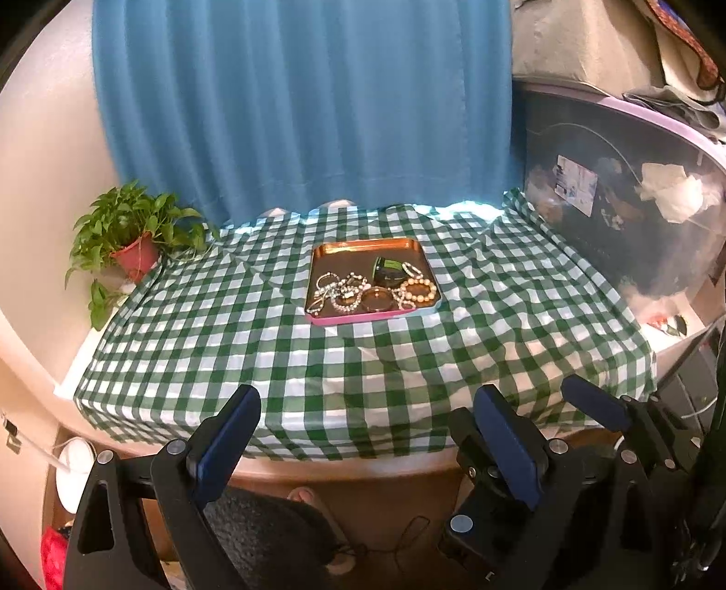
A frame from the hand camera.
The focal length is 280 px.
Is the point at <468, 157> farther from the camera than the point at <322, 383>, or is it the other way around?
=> Probably the point at <468, 157>.
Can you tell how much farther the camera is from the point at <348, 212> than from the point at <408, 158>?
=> Something like 13.5 centimeters.
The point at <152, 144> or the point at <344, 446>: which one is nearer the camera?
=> That's the point at <344, 446>.
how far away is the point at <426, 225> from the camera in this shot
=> 74.3 centimeters.
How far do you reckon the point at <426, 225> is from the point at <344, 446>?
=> Around 58.3 centimeters.
